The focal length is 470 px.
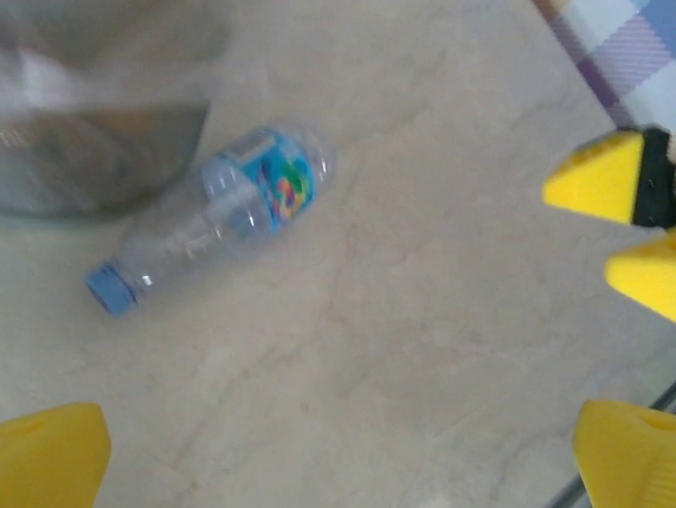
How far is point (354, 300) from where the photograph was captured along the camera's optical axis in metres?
0.39

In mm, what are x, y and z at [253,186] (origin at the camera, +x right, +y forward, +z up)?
(-57, 314, 46)

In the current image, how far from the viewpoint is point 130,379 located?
30.0 cm

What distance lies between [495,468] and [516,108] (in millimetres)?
422

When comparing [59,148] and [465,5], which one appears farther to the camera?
[465,5]

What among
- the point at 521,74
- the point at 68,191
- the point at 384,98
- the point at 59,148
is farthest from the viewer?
the point at 521,74

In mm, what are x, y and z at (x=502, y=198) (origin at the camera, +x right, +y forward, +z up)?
(179, 505, 61)

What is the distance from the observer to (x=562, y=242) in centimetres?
51.7

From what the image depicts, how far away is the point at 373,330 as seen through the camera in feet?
1.25

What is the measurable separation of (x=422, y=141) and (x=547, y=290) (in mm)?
202

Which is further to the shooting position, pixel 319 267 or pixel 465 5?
pixel 465 5

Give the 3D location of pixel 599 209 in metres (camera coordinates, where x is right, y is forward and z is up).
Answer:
(0.165, 0.291, 0.028)

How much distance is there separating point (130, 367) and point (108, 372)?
0.01 metres

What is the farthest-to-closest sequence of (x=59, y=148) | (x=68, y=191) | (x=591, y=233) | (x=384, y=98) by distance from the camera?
1. (x=591, y=233)
2. (x=384, y=98)
3. (x=68, y=191)
4. (x=59, y=148)

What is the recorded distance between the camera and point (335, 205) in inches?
16.34

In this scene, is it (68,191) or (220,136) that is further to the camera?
(220,136)

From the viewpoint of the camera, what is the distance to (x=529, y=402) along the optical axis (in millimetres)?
416

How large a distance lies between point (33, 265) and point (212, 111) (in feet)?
0.62

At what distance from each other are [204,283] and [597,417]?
29.5 cm

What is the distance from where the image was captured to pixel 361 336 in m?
0.38

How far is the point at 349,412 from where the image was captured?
0.35m

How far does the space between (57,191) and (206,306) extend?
122 mm

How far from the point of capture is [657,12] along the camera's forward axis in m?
0.64
